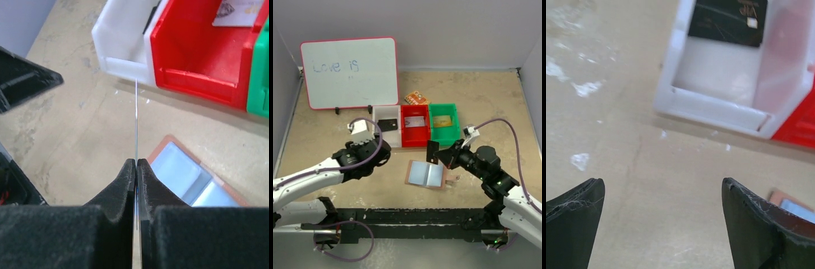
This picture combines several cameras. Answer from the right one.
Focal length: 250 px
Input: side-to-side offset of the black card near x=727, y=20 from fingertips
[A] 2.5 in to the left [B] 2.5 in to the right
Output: B
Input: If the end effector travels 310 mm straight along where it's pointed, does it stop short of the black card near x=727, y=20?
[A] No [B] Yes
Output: A
